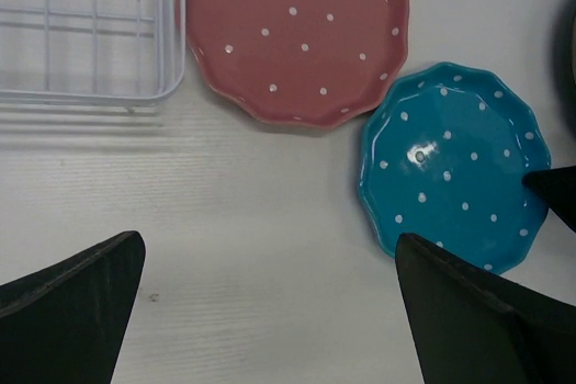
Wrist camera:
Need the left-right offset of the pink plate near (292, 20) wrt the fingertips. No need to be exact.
right: 1cm
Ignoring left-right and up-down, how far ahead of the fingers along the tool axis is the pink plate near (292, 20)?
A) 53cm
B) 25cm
B
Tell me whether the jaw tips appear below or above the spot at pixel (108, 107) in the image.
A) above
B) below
B
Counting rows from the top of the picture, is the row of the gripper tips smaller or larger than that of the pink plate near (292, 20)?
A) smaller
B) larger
B
